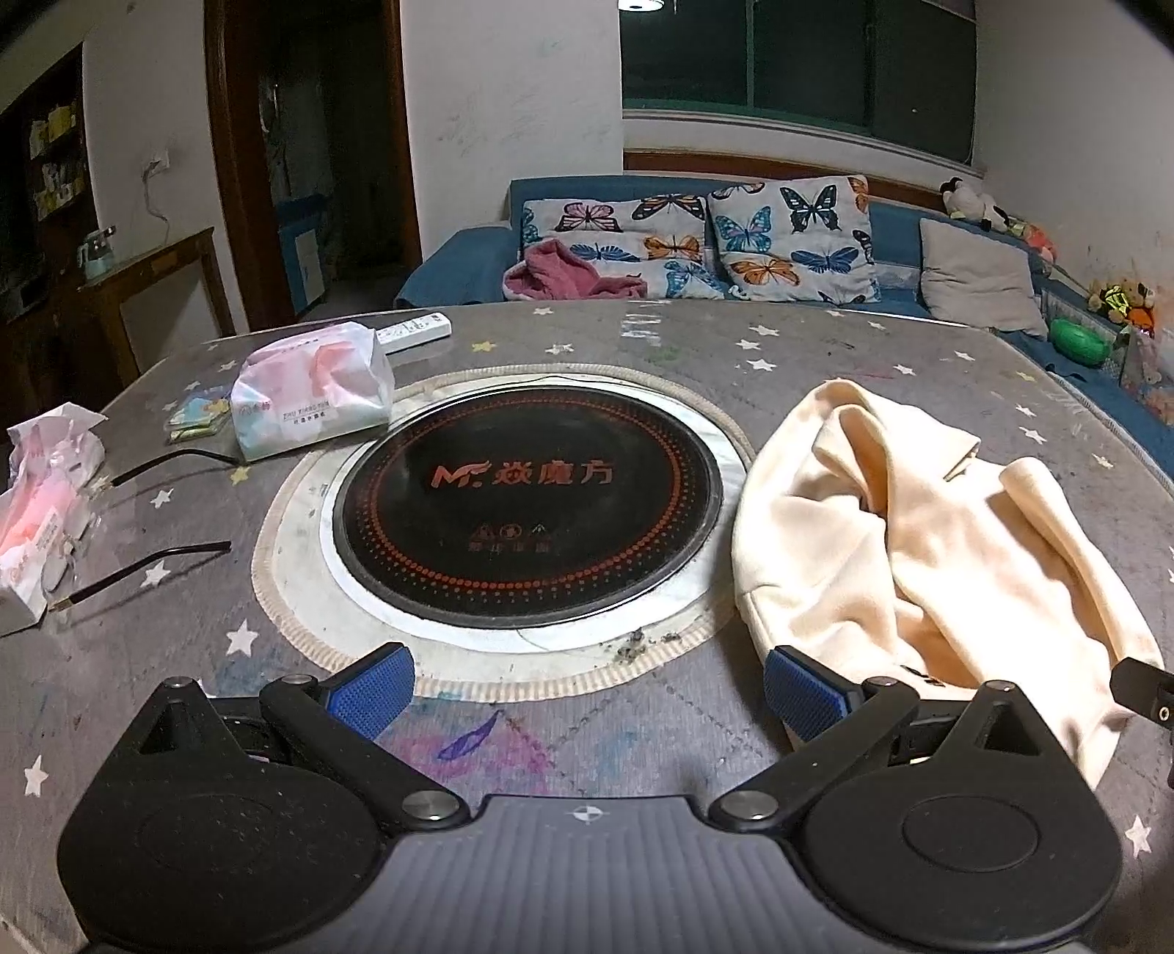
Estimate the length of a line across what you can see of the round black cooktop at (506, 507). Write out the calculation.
Physical size ≈ 23.2 cm
Endpoints: (334, 521), (720, 490)
Apparent size = √((720 − 334)² + (521 − 490)²) = 387 px
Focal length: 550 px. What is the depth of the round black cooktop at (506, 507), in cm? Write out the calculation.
Distance = focal length × physical size ÷ apparent size = 550 × 23.2 ÷ 387 = 33.0 cm
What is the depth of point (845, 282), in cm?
163.8
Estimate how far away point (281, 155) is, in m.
2.677
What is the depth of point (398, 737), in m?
0.194
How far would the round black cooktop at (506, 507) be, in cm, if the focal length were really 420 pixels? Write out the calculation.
Distance = focal length × physical size ÷ apparent size = 420 × 23.2 ÷ 387 = 25.2 cm
